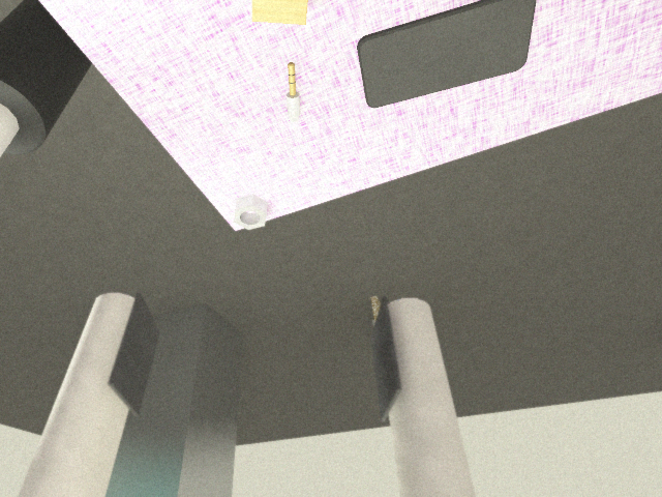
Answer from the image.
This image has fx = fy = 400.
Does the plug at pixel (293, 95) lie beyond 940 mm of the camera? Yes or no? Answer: no
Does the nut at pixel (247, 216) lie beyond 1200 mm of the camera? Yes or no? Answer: no
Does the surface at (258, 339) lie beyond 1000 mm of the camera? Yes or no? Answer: yes
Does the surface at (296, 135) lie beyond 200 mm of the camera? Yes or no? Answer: yes
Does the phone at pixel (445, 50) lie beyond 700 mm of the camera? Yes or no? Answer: no
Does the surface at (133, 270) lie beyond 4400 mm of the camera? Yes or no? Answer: no
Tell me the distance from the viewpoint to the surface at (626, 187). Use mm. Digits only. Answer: 1780
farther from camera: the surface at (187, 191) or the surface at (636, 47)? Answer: surface at (187, 191)
